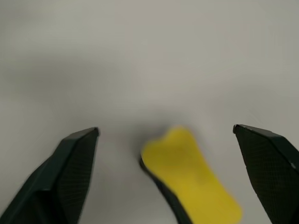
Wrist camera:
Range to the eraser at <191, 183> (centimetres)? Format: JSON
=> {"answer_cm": 13.3}
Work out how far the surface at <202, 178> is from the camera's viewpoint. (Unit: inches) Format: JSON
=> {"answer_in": 5.3}
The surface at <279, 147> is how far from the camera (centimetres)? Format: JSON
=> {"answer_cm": 7.2}
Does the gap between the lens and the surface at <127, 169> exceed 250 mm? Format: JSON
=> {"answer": false}
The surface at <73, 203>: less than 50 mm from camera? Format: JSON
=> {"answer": false}
